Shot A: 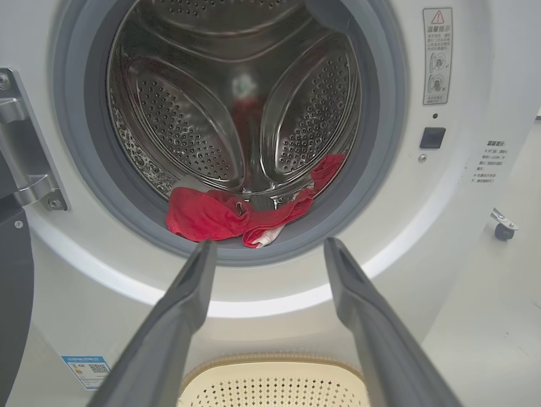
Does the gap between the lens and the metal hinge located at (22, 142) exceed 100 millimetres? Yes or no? yes
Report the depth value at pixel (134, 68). 550 millimetres
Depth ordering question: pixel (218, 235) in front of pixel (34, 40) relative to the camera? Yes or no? no
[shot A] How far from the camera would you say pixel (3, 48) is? 223 millimetres
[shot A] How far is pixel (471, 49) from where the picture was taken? 248 millimetres
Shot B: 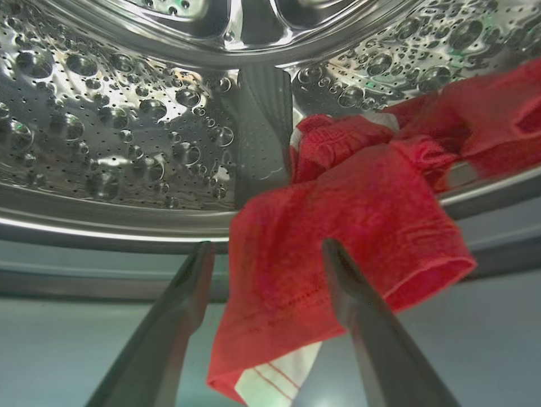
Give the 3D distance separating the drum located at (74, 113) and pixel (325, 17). 270 millimetres
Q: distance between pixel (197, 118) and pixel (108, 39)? 114 millimetres
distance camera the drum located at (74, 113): 243 millimetres
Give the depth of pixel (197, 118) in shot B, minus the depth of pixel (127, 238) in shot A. -44 millimetres
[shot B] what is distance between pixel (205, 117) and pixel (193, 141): 31 millimetres
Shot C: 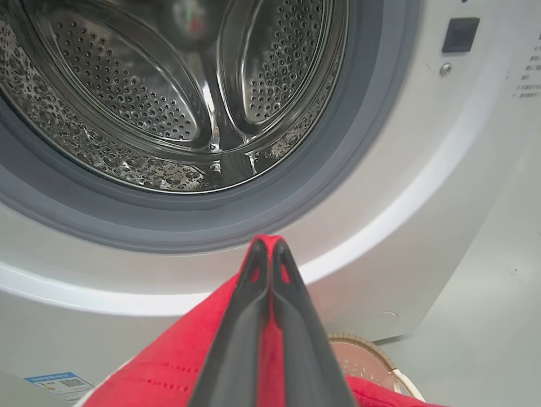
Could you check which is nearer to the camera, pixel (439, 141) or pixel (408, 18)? pixel (408, 18)
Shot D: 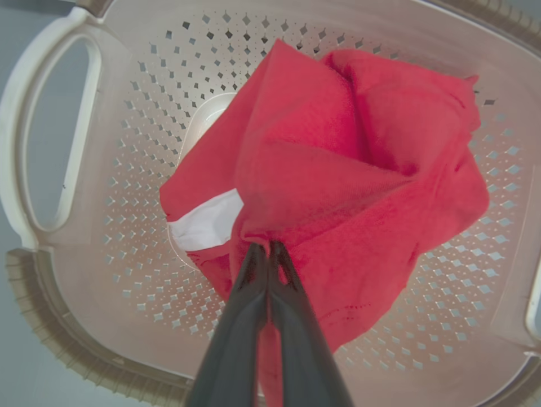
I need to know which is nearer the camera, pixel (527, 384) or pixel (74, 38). pixel (74, 38)
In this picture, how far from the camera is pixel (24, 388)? 227 millimetres
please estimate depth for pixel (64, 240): 138 millimetres
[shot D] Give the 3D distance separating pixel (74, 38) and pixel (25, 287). 110 millimetres
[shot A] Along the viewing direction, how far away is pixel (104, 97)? 285 millimetres
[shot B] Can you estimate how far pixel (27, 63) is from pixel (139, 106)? 94 millimetres
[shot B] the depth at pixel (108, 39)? 269 millimetres
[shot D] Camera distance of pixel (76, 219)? 146 millimetres
